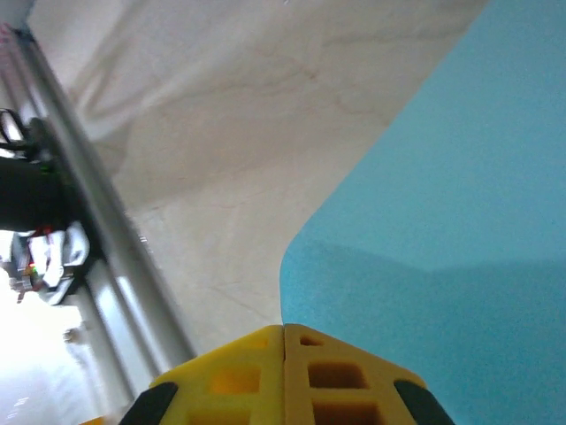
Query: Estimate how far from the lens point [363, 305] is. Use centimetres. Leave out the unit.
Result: 14.2
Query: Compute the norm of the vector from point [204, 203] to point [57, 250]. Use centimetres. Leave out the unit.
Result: 16.3
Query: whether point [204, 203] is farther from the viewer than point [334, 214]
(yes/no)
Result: yes
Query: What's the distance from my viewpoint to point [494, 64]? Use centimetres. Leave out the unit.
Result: 13.1
